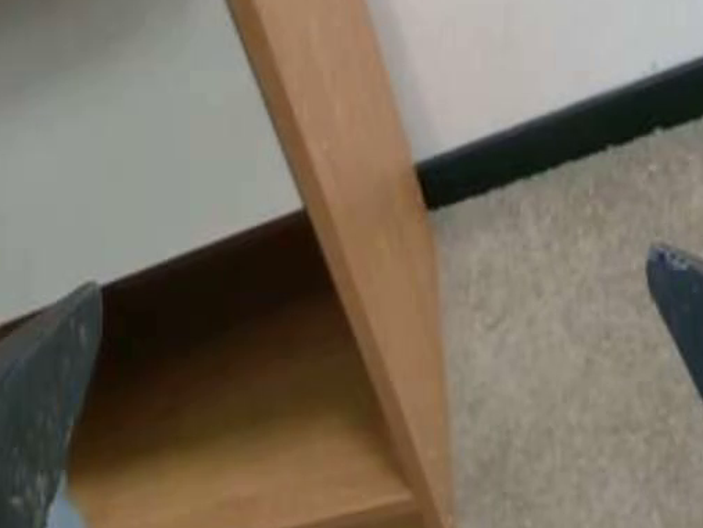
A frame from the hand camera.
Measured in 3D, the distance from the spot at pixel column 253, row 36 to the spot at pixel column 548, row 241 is 46.5cm.
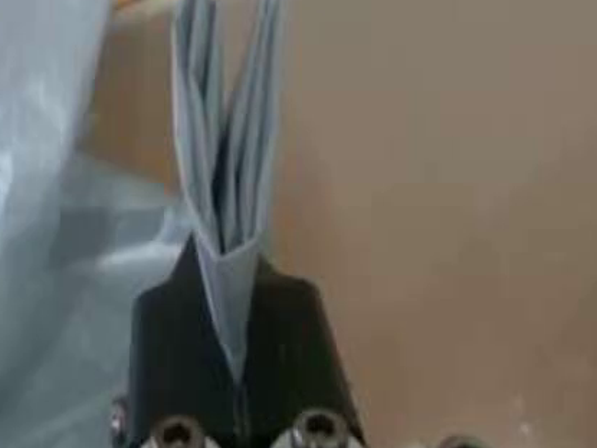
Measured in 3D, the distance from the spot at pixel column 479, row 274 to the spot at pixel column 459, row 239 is 1.8cm.
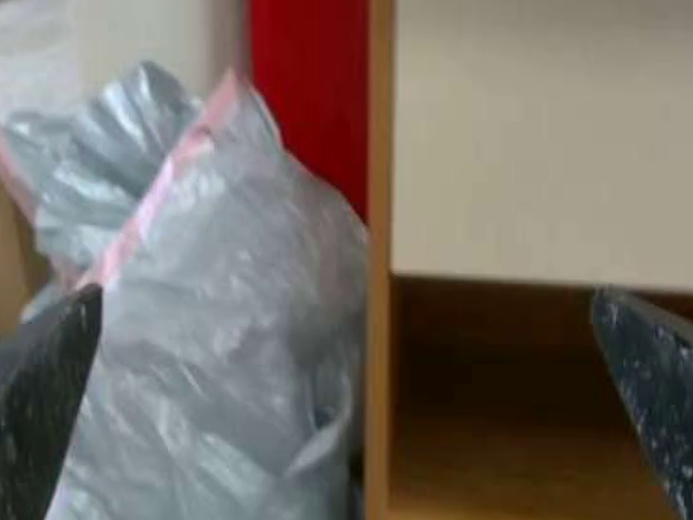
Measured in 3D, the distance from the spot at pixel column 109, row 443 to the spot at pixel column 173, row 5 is 61.1cm.
